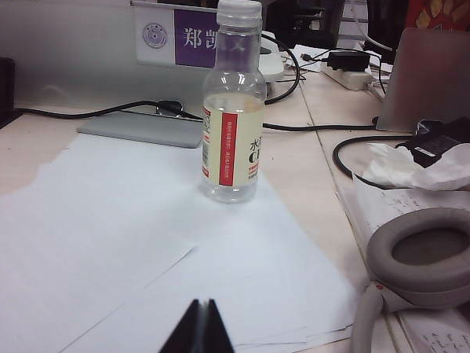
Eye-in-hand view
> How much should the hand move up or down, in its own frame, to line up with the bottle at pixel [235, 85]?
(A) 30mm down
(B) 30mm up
A
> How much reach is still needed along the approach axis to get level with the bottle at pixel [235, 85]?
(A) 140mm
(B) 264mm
B
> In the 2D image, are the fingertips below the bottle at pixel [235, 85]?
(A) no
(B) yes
B
